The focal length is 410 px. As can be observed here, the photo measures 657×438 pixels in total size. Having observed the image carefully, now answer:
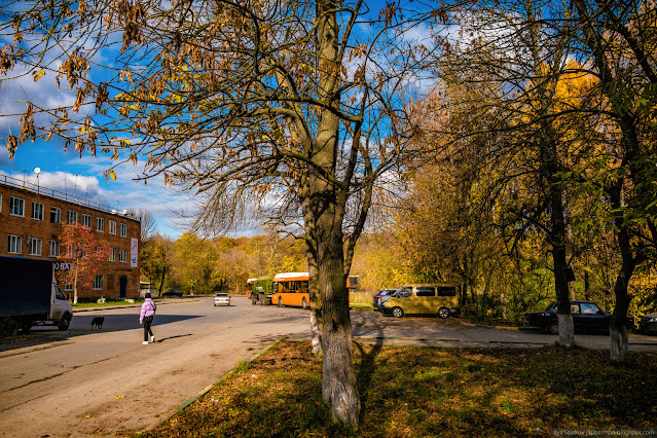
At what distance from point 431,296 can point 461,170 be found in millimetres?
18764

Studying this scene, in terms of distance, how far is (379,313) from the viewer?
32.6 metres

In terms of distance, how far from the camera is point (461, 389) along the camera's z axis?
768 centimetres

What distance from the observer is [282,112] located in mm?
6844

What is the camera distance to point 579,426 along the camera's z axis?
18.9 feet

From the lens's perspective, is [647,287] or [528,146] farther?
[647,287]

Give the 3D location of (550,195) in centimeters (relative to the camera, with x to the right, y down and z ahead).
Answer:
(555, -58, 1025)

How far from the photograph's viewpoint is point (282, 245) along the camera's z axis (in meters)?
16.7

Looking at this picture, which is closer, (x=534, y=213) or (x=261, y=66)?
(x=261, y=66)

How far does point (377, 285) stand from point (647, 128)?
33303 mm

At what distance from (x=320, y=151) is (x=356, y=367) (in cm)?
552

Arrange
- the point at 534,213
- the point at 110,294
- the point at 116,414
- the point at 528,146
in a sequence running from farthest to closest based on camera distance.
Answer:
the point at 110,294, the point at 534,213, the point at 528,146, the point at 116,414

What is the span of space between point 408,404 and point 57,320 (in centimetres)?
1878

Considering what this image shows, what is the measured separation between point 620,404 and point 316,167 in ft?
20.4

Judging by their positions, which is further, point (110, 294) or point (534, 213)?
point (110, 294)

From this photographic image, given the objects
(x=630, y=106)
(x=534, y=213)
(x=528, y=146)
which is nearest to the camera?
(x=630, y=106)

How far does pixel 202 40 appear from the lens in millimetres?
4762

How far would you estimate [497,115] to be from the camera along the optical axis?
7.55 meters

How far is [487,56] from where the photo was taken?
712cm

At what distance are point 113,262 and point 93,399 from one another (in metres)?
50.0

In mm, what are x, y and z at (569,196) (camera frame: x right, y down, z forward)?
(5857, -538, 9984)

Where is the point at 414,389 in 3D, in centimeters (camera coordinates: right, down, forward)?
(162, 319, 770)

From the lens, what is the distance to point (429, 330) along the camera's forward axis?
20.3m
